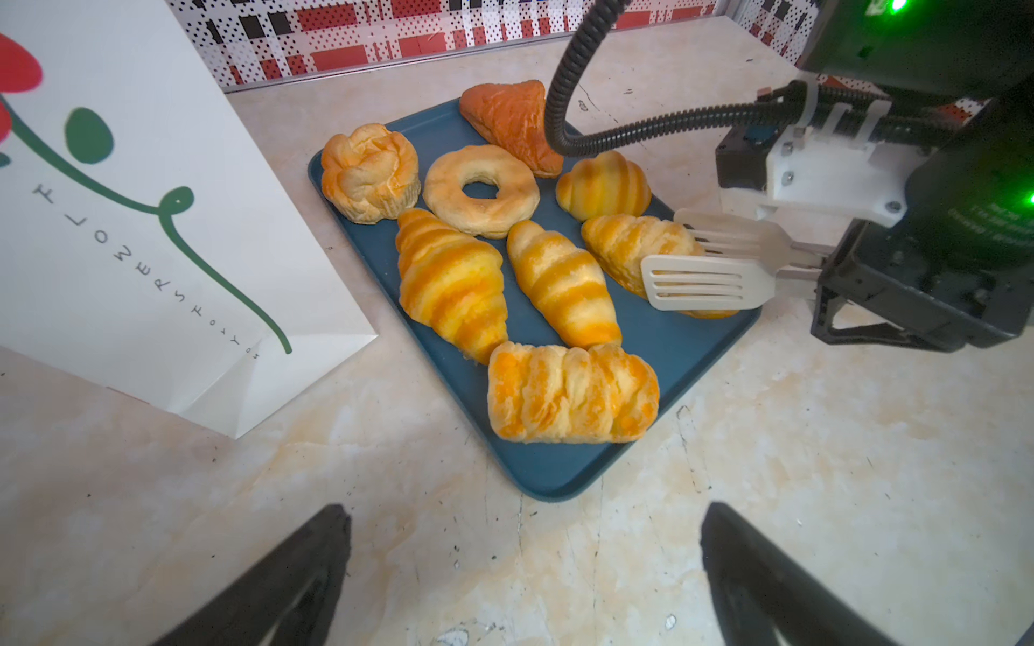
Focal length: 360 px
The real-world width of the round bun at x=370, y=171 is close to 8.0 centimeters.
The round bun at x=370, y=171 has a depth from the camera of 29.7 centimeters.
